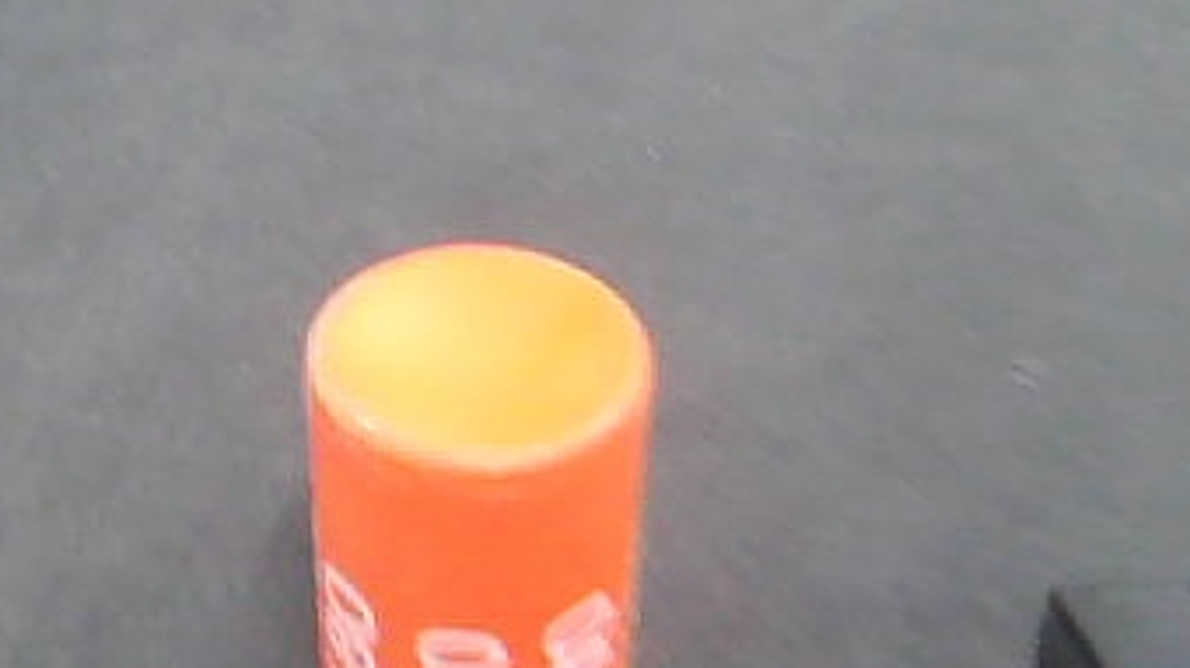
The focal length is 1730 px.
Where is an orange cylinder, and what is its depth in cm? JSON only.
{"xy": [477, 379], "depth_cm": 20.9}
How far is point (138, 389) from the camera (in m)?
0.323
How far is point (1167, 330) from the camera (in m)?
0.346
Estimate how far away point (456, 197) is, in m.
0.375
